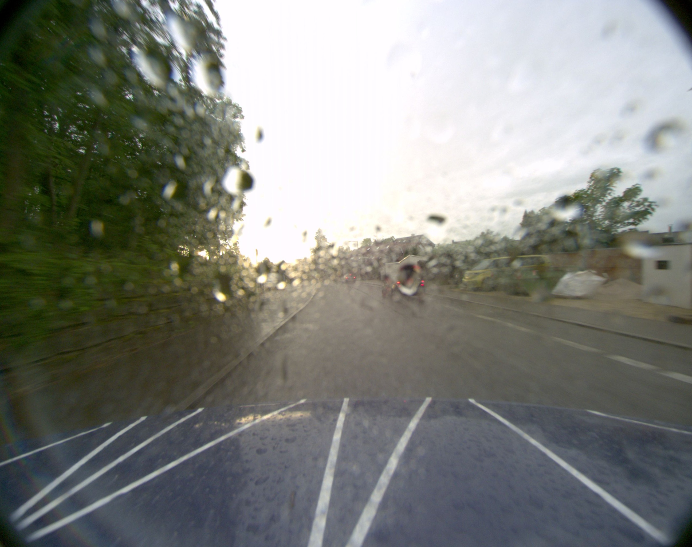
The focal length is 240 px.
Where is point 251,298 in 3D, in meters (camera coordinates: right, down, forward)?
(-4.82, 1.12, 12.20)

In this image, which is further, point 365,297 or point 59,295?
point 365,297

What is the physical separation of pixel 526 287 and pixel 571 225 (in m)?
14.1

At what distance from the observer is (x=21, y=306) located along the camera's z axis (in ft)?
11.2

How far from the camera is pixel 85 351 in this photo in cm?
419

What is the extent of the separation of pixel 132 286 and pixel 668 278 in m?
14.2

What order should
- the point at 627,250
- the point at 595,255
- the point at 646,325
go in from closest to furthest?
1. the point at 646,325
2. the point at 627,250
3. the point at 595,255

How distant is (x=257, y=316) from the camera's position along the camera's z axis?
30.8ft

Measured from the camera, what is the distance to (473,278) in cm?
1366

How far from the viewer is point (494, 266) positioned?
11.8 m

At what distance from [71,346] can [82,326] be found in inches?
14.5

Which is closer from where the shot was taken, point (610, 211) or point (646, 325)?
point (646, 325)

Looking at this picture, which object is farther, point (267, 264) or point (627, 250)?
point (267, 264)

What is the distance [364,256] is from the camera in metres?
62.6

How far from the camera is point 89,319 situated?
4.33 meters

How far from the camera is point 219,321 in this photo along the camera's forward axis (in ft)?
28.0

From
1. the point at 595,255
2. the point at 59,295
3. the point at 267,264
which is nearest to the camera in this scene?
the point at 59,295

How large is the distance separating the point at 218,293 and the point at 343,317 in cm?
476

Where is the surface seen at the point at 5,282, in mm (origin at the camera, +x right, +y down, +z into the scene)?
(-4728, 93, 3357)

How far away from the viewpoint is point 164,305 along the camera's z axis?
6.24 metres

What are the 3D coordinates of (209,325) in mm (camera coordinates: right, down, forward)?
(-4387, 1570, 7745)

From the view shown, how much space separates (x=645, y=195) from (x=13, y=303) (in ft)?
107

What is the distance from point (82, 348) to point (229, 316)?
17.0 ft
